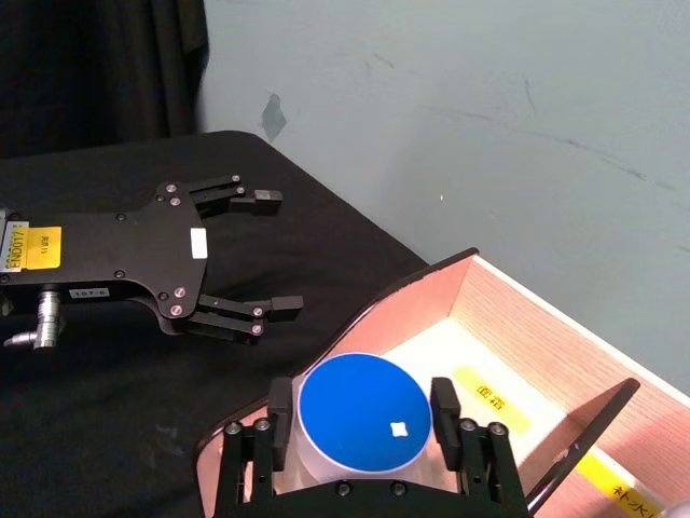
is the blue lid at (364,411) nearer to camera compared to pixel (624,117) Yep
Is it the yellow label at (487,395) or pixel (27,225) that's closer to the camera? Pixel (27,225)
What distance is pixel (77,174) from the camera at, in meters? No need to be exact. About 0.54 m
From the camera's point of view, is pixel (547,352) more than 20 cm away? Yep
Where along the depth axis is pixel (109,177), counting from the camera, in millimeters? About 542 mm
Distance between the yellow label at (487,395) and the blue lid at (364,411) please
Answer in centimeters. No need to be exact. About 13 cm
